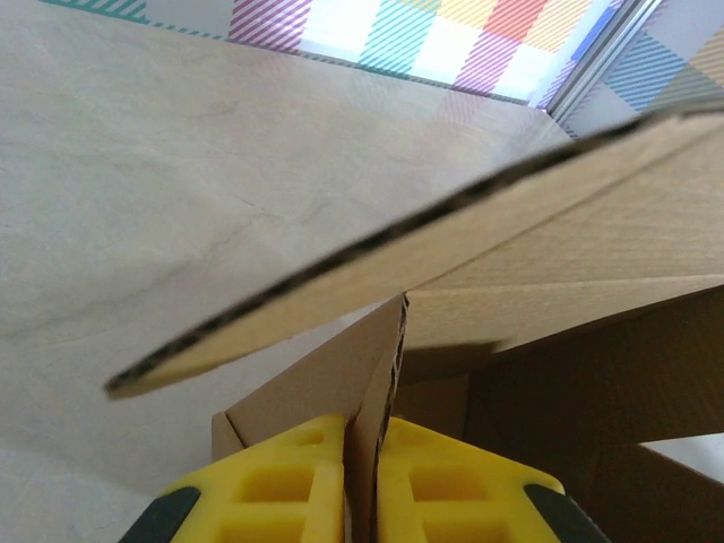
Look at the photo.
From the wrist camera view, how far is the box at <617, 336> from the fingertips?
0.134 metres

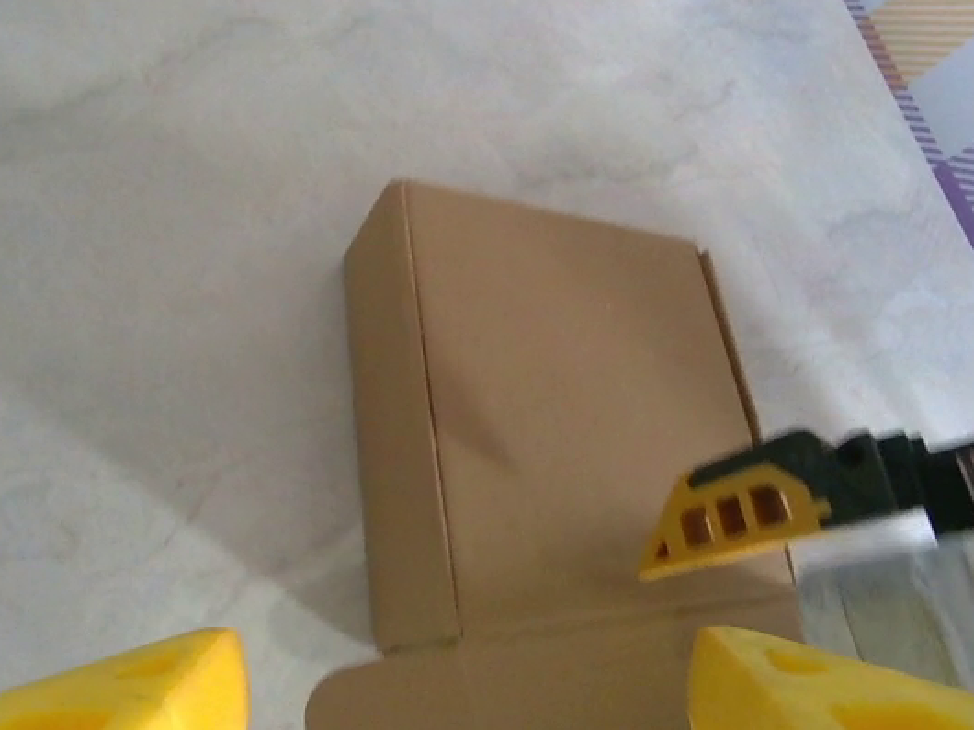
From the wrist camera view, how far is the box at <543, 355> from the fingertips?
0.166 metres

